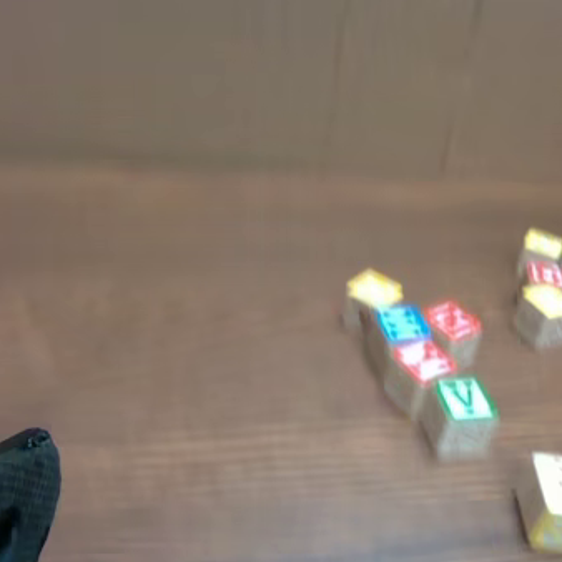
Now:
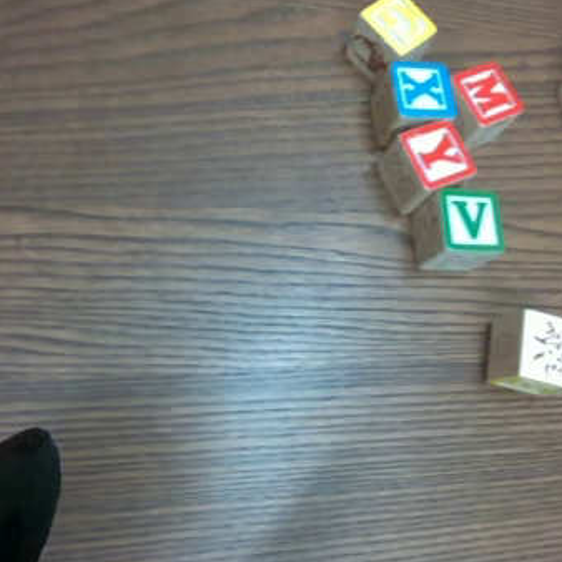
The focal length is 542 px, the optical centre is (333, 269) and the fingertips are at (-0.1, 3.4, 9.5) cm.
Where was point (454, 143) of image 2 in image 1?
[434, 347]
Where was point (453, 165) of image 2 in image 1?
[437, 363]
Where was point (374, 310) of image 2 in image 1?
[404, 491]
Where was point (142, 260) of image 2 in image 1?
[201, 469]
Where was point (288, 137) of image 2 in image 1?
[308, 377]
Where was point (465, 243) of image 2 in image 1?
[465, 418]
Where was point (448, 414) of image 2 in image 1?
out of view
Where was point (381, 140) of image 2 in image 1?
[380, 367]
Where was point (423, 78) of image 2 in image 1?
[399, 314]
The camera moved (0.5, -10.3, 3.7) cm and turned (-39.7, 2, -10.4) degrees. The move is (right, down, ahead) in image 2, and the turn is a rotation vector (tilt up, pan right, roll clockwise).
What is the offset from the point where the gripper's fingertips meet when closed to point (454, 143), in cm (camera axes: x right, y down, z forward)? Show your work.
Same point in image 1: (434, 347)
Lens distortion: small
Without the rotation = (434, 347) rotated by (39.7, -2, 10.4) degrees = (448, -40)
Parallax in y = -40 - 143 = -183 px
Pixels from centre = -40 - 269 = -309 px
Depth = (focal length * move down - pixels from centre * move ahead) / parallax = (542 * (-10.3) - (-309) * 3.7) / (-183) = (-5582.6 - (-1143.3)) / (-183) = -4439.3 / (-183) = 24.3 cm
Right of the camera = (x - centre x) * depth / focal length = (454 - 333) * 24.3 / 542 = 5.4 cm
Down from the camera = (y - centre y) * depth / focal length = (143 - 269) * 24.3 / 542 = -5.6 cm
From the fingertips = (right, down, depth) - fingertips = (5.4, -5.6, 24.3) - (-0.1, 3.4, 9.5) = (5.5, -9.0, 14.8) cm
Would the fingertips close on that exact spot? no
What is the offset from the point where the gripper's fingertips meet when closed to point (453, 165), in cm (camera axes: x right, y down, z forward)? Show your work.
Same point in image 1: (437, 363)
Lens distortion: small
Without the rotation = (437, 363) rotated by (39.7, -2, 10.4) degrees = (445, -20)
Parallax in y = -20 - 165 = -185 px
Pixels from centre = -20 - 269 = -289 px
Depth = (focal length * move down - pixels from centre * move ahead) / parallax = (542 * (-10.3) - (-289) * 3.7) / (-185) = (-5582.6 - (-1069.3)) / (-185) = -4513.3 / (-185) = 24.4 cm
Right of the camera = (x - centre x) * depth / focal length = (453 - 333) * 24.4 / 542 = 5.4 cm
Down from the camera = (y - centre y) * depth / focal length = (165 - 269) * 24.4 / 542 = -4.7 cm
From the fingertips = (right, down, depth) - fingertips = (5.4, -4.7, 24.4) - (-0.1, 3.4, 9.5) = (5.5, -8.1, 14.9) cm
Would the fingertips close on that exact spot? no
